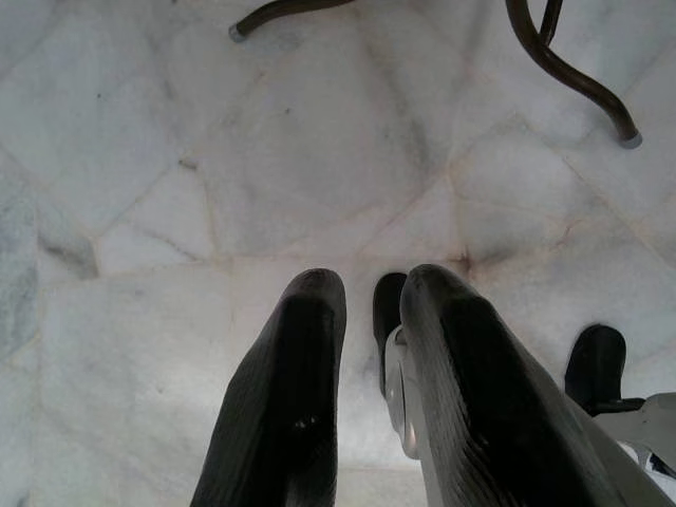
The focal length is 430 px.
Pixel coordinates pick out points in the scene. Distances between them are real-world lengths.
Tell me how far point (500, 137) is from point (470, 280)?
0.228 metres

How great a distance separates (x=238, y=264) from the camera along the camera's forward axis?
2.267 feet

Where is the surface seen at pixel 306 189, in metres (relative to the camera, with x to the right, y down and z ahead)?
(-0.056, -0.104, 0.689)

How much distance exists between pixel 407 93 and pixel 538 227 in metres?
0.292

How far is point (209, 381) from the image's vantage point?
0.686 m

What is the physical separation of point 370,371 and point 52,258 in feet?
1.808

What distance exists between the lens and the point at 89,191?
71.8 centimetres

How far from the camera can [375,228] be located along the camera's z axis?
0.679 meters

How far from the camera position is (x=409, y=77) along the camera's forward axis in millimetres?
691

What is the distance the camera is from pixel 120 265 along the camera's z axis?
705 mm

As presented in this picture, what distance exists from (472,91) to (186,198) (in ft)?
1.598

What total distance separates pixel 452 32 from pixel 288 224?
403mm

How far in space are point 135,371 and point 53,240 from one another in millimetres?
258

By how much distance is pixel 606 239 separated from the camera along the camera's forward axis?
66.1 cm

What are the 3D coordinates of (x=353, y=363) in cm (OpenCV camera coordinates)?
(1.7, 16.7, 67.0)

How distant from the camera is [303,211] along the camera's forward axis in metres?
0.688

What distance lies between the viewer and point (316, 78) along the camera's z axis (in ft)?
2.298

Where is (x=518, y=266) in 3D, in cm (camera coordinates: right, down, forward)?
(26.9, 1.8, 66.4)
